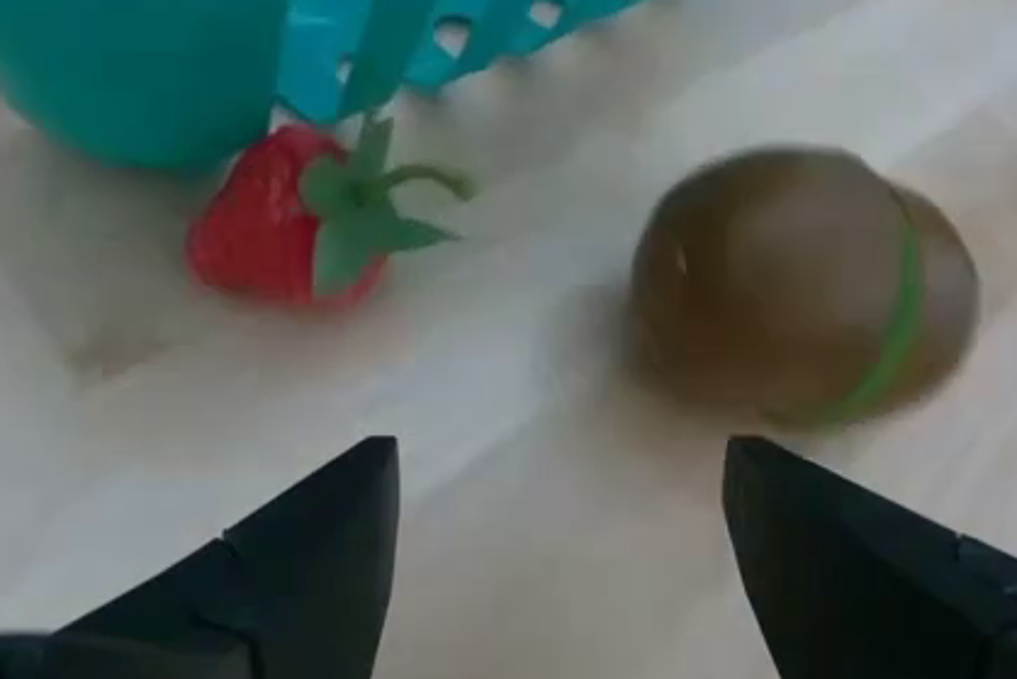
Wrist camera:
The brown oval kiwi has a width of 0.063 m.
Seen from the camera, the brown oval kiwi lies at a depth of 0.131 m.
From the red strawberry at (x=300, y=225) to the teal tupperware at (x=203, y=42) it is 0.030 m.
